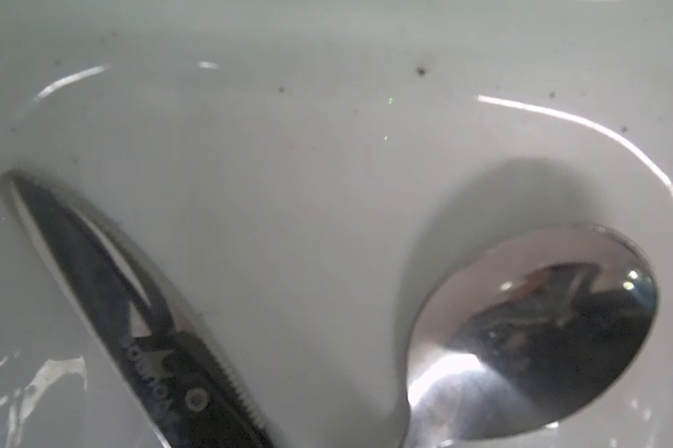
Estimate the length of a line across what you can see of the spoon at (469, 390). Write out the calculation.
True span ~ 2.7 cm
Edge pixels: (419, 312), (499, 437)
Span in pixels = sqrt((499 - 419)**2 + (437 - 312)**2) = 148 px
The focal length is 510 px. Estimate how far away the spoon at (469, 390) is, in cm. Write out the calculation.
Distance from the camera = focal length * true span / span in pixels = 510 * 2.7 / 148 = 9.3 cm
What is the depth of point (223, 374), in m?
0.094
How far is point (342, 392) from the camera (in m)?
0.097
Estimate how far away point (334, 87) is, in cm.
8.3
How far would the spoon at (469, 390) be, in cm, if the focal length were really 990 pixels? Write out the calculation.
Distance from the camera = focal length * true span / span in pixels = 990 * 2.7 / 148 = 18.1 cm
